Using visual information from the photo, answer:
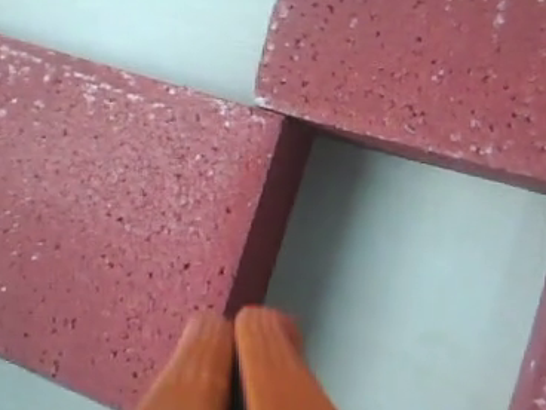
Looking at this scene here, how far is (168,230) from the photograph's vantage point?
263 mm

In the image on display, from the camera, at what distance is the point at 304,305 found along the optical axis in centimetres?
29.8

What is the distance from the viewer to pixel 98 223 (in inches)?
10.68

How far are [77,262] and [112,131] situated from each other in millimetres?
51

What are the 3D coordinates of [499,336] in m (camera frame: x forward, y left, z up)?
(0.278, -0.083, -0.048)

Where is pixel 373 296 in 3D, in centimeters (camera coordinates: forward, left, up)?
(29.1, -3.9, -3.6)

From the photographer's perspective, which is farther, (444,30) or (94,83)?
(94,83)

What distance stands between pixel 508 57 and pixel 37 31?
0.703ft

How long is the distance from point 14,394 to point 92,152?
130 mm

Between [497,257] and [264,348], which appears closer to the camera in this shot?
[264,348]

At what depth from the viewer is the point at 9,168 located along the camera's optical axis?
284 millimetres

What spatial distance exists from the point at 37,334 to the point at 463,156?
0.551 ft

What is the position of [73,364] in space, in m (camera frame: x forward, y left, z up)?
(0.271, 0.074, -0.059)

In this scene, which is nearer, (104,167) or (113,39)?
(104,167)

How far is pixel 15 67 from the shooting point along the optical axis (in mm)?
286

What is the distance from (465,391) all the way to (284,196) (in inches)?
3.88

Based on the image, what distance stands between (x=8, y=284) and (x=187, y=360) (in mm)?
206

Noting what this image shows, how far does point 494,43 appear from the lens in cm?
23.3

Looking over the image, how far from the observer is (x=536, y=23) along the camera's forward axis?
230 mm

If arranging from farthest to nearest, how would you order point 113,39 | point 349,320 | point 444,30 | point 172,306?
point 113,39
point 349,320
point 172,306
point 444,30

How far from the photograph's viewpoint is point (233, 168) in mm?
257

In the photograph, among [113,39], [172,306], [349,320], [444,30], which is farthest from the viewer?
[113,39]

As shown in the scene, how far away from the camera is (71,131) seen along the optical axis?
0.907 ft
